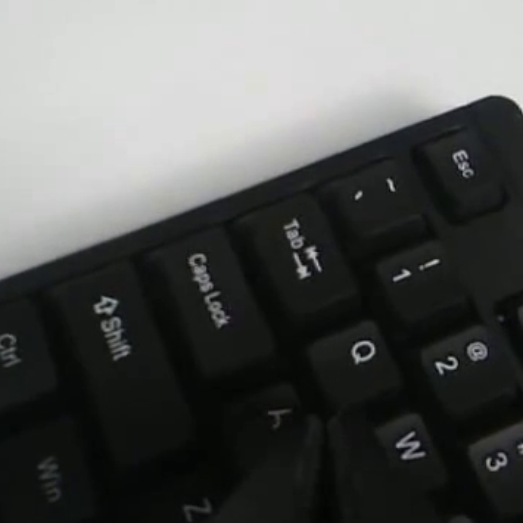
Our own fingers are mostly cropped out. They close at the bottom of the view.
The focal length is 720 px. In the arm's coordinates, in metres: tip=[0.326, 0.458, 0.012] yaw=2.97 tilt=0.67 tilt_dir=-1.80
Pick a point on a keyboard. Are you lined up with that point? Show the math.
Keyboard: at (81, 407)
Going straight down, the gripper lands at: (315, 509)
Gap right in the image ≈ -0.042 m
Gap up in the image ≈ 0.016 m
Image right, in the arm's axes = (cos(yaw), sin(yaw)) = (cos(2.97), sin(2.97)) = (-0.985, 0.171)
Image up, in the arm's axes = (-sin(yaw), cos(yaw)) = (-0.171, -0.985)
Move = gap right × image right + gap up × image up = -0.042 × (-0.985, 0.171) + 0.016 × (-0.171, -0.985) = (0.039, -0.023) m
Target = tip + move = (0.326, 0.458) + (0.039, -0.023) = (0.365, 0.435) m
Distance to move = √(0.039² + (-0.023)²) = 0.045 m
Lined up (within 0.02 m)? 0.045 ≥ 0.02, so no
